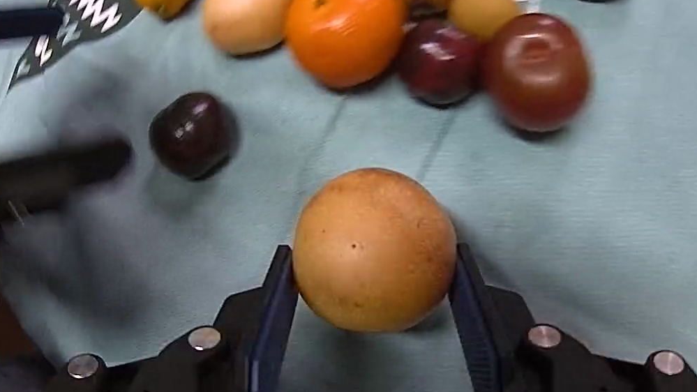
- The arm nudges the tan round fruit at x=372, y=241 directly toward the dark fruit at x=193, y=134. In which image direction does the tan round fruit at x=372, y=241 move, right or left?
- Left.
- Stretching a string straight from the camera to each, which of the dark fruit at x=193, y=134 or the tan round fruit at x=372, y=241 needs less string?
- The tan round fruit.
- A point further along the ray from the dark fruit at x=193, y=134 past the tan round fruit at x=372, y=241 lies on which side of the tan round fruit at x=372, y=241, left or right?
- Right.
